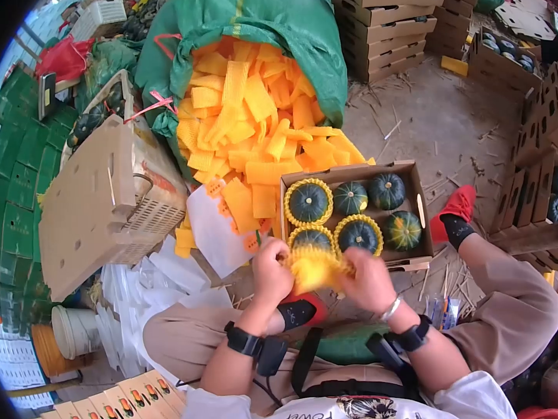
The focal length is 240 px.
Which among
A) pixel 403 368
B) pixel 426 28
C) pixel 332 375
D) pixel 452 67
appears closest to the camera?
pixel 403 368

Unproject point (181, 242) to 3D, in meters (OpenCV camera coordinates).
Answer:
(-0.344, 0.107, 0.772)

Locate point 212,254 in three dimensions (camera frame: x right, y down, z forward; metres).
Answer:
(-0.218, 0.140, 0.734)

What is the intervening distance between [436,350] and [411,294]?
37.5cm

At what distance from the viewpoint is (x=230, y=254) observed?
0.721m

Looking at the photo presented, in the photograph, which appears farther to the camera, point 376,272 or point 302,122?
point 302,122

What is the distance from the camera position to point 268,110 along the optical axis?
59.6 centimetres

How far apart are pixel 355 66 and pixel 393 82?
16.1 centimetres

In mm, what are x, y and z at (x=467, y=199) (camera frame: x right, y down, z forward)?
(518, -36, 506)

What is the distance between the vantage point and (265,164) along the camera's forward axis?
612 millimetres

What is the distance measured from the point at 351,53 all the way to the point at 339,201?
1.974ft

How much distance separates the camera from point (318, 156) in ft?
1.994

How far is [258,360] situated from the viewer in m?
0.316

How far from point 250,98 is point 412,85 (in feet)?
2.074

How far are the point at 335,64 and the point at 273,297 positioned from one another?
54.2 cm

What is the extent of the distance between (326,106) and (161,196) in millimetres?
528

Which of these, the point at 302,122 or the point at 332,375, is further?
the point at 302,122

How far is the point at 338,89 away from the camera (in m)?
0.544

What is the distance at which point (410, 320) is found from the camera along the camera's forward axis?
27.1cm

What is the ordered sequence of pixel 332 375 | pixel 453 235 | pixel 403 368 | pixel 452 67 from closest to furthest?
pixel 403 368 → pixel 332 375 → pixel 453 235 → pixel 452 67

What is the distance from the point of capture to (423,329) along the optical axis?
0.861ft

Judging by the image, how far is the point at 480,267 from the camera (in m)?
0.356

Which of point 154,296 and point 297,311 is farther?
point 154,296
